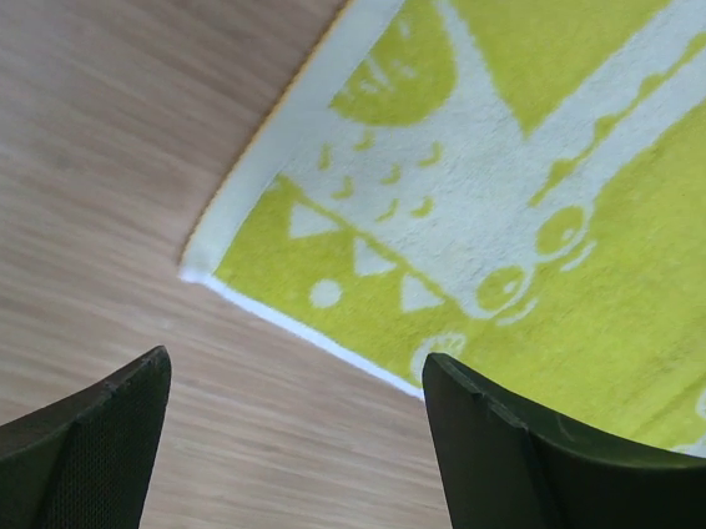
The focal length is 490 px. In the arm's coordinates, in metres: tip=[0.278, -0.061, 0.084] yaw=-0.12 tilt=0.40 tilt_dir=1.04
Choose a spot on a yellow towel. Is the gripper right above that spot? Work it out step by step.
Yellow towel: pixel (475, 180)
Where the gripper would land: (273, 260)
Gap right in the image ≈ 0.087 m
Gap up in the image ≈ 0.032 m
Image right, in the arm's axes = (cos(yaw), sin(yaw)) = (cos(-0.12), sin(-0.12)) = (0.993, -0.120)
Image up, in the arm's axes = (-sin(yaw), cos(yaw)) = (0.120, 0.993)
Move = gap right * image right + gap up * image up = 0.087 * (0.993, -0.120) + 0.032 * (0.120, 0.993) = (0.090, 0.021) m
Goal = tip + move = (0.278, -0.061) + (0.090, 0.021) = (0.368, -0.040) m
Length of the move = sqrt(0.090^2 + 0.021^2) = 0.092 m
Lined up (within 0.02 m)? 0.092 >= 0.02, so no
